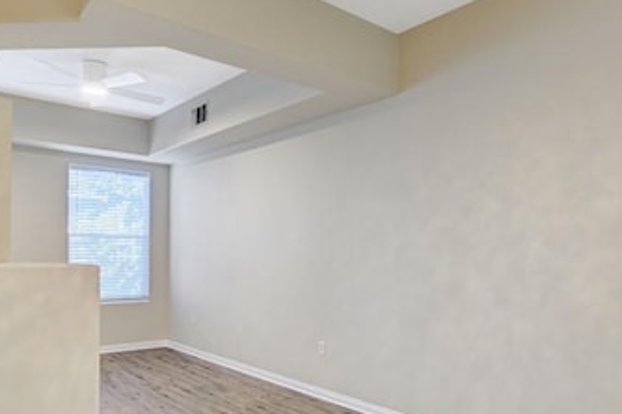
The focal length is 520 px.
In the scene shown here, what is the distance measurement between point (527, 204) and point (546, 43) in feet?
3.15

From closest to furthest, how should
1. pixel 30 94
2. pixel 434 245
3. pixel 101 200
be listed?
1. pixel 434 245
2. pixel 30 94
3. pixel 101 200

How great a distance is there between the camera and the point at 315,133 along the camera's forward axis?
16.0ft

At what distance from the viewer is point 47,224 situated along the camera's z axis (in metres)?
6.38

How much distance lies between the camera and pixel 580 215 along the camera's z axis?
9.43 ft

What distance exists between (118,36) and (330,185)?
7.14ft

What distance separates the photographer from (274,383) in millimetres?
5078

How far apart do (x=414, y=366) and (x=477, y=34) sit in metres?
2.38

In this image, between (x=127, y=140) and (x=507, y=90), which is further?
(x=127, y=140)

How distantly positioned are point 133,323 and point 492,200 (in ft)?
17.4

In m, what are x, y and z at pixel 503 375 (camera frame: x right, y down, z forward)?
(1.24, 1.08, 3.16)

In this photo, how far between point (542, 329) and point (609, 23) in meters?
1.75

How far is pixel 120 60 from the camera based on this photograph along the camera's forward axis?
4739mm

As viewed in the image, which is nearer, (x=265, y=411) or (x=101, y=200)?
(x=265, y=411)

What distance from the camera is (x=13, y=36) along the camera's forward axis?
3.09m

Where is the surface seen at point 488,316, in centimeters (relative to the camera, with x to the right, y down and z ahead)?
(117, 72, 328)

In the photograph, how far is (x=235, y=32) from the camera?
3.14 m

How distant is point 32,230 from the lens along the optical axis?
20.6 feet

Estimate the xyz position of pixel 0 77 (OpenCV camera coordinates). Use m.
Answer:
(-2.99, -1.22, 5.27)

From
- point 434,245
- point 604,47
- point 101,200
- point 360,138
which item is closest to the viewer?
point 604,47

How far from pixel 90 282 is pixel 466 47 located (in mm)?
2794

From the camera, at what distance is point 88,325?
255cm

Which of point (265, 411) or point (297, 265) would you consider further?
point (297, 265)
